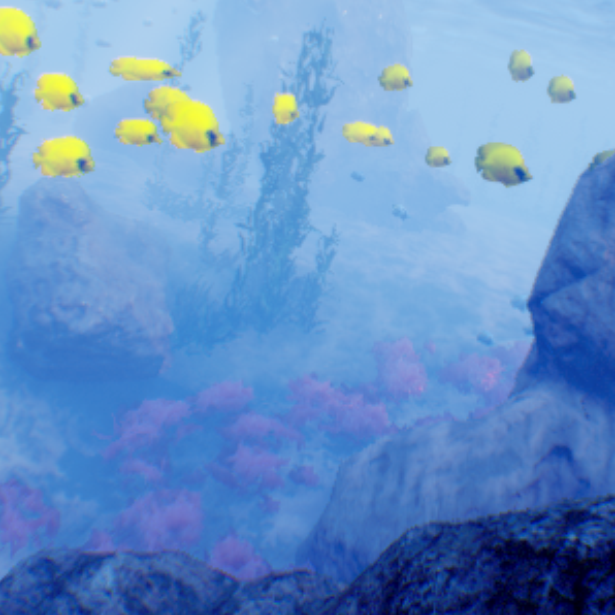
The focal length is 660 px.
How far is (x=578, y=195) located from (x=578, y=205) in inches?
7.7

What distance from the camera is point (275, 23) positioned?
103 feet

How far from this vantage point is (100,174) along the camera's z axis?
29017 mm

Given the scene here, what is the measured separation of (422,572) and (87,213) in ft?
56.7

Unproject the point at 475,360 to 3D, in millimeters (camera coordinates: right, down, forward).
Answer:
(4651, 1318, 18272)

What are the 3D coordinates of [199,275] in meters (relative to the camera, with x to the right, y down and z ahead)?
(-3.23, -1.18, 21.18)

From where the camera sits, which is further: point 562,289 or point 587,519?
point 562,289

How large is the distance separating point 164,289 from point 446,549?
16.2 m

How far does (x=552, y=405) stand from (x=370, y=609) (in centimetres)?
657

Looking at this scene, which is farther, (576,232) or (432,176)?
(432,176)

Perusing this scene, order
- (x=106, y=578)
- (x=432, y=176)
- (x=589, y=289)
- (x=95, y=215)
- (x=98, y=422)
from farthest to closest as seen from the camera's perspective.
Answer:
(x=432, y=176), (x=95, y=215), (x=98, y=422), (x=589, y=289), (x=106, y=578)

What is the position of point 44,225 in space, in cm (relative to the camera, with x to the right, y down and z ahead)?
(-681, -234, 1836)

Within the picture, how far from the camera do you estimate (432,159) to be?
1031cm

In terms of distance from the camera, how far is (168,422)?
1543 centimetres

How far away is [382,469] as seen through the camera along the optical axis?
34.6 feet

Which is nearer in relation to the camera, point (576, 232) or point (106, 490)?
point (576, 232)

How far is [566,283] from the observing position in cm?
939

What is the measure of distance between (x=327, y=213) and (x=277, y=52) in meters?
8.13

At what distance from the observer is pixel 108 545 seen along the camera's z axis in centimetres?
1215

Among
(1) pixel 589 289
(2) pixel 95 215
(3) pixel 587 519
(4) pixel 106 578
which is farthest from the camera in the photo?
(2) pixel 95 215

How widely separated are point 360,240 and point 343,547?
18.9 m

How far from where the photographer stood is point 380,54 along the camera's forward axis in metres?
32.8

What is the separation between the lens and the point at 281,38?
3050 cm
